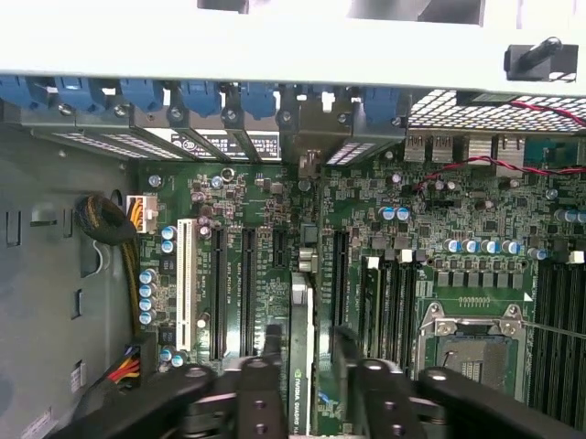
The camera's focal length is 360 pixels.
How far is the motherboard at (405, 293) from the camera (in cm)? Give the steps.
Real size ≈ 29.9 cm
Endpoints: (141, 297), (579, 291)
Size in pixels = √((579 − 141)² + (297 − 291)²) = 438 px
Distance from the camera = focal length × real size / size in pixels = 360 × 29.9 / 438 = 24.6 cm
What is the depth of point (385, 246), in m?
0.24
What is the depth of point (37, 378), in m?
0.16
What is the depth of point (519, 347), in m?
0.25
